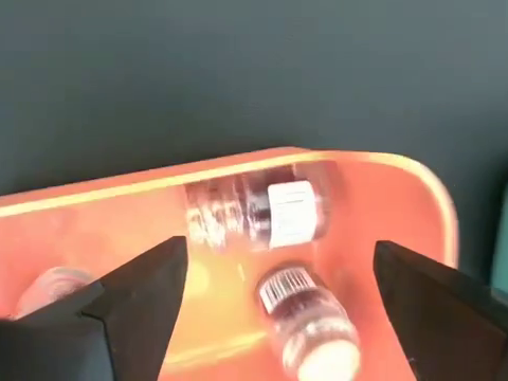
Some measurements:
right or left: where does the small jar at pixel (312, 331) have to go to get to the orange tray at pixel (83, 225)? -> Left
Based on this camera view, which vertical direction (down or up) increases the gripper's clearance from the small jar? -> Up
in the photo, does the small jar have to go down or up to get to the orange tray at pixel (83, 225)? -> Up
